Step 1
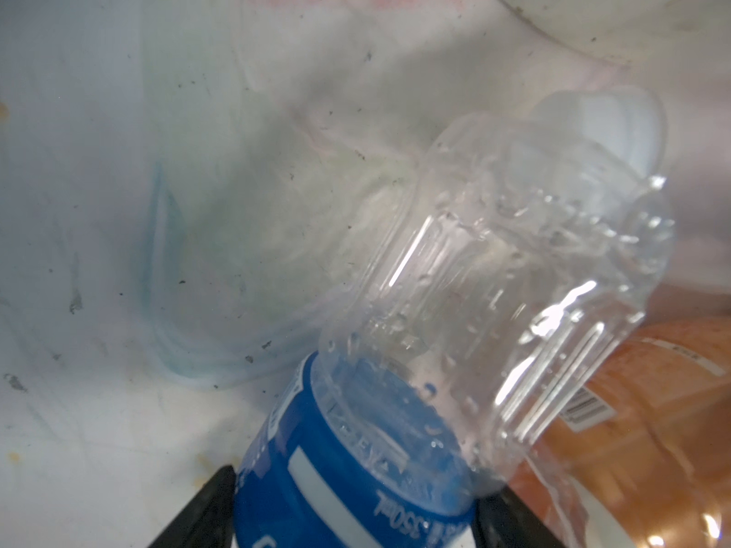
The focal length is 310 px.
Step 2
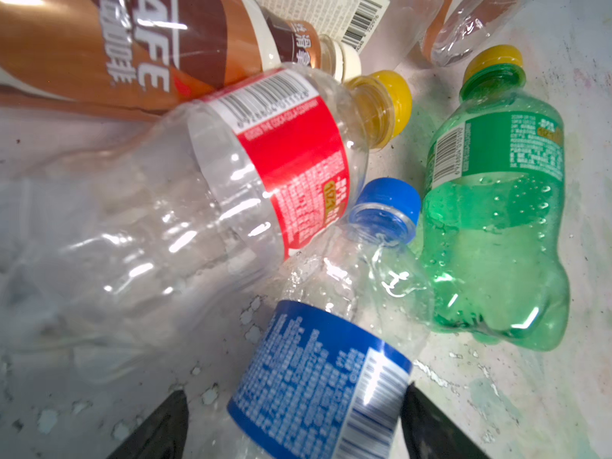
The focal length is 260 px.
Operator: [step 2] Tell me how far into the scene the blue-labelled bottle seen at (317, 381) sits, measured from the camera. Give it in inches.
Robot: 2.8 inches
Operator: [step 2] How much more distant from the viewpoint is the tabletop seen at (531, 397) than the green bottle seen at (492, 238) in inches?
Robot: 2.3 inches
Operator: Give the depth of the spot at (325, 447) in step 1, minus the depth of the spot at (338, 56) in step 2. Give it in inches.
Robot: -2.4 inches
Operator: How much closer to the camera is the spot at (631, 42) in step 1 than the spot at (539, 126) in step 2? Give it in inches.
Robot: 0.9 inches
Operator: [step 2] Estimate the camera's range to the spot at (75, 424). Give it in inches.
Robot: 3.5 inches
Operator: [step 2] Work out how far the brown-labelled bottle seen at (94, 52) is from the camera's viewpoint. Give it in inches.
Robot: 3.1 inches
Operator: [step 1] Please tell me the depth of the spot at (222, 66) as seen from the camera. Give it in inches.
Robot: 4.0 inches
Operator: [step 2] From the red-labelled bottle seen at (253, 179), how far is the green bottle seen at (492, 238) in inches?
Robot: 4.3 inches
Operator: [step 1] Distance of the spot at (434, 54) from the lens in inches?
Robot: 4.2 inches
